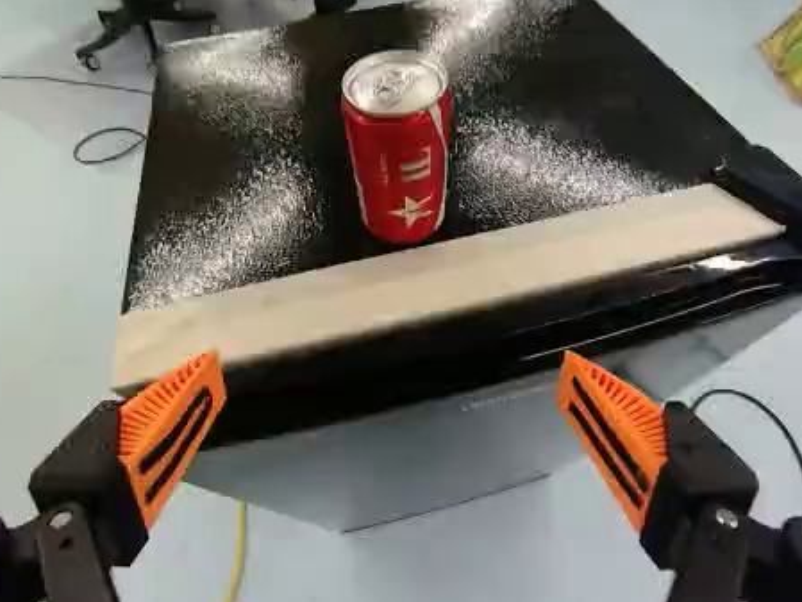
### What's the physical length of the pale strip? Roughly is fine. Tell me briefly.
Looks like 430 mm.

### How wide is the red can where the fingers would close on it? Roughly is fine. Tell me briefly.
Somewhere near 54 mm.

### From end to end, how long is the red can? Roughly is fine. Tell me briefly.
Maybe 114 mm.

